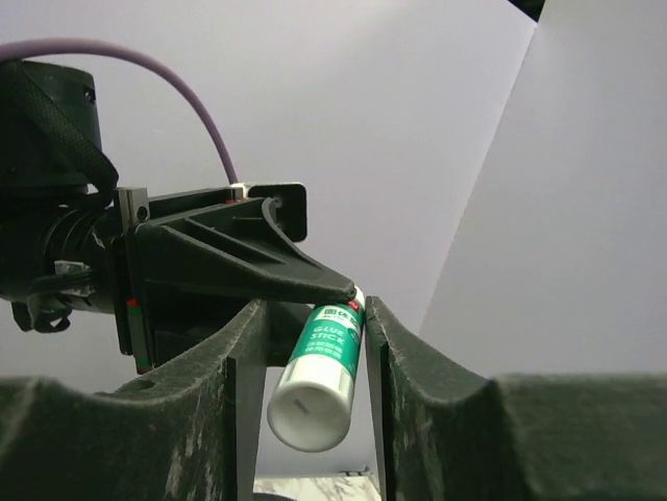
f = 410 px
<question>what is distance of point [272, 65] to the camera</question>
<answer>57.6cm</answer>
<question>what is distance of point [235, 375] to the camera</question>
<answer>8.6cm</answer>
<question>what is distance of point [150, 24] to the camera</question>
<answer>50.3cm</answer>
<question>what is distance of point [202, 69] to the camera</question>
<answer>54.1cm</answer>
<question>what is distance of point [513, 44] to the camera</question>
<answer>73.0cm</answer>
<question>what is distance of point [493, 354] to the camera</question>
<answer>67.6cm</answer>
